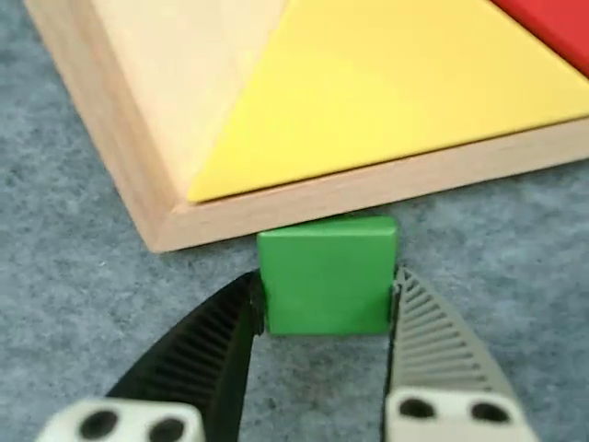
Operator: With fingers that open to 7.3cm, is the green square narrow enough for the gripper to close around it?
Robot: yes
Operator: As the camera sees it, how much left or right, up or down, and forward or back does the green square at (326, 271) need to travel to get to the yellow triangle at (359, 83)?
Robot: right 0.5cm, up 4.2cm and back 2.3cm
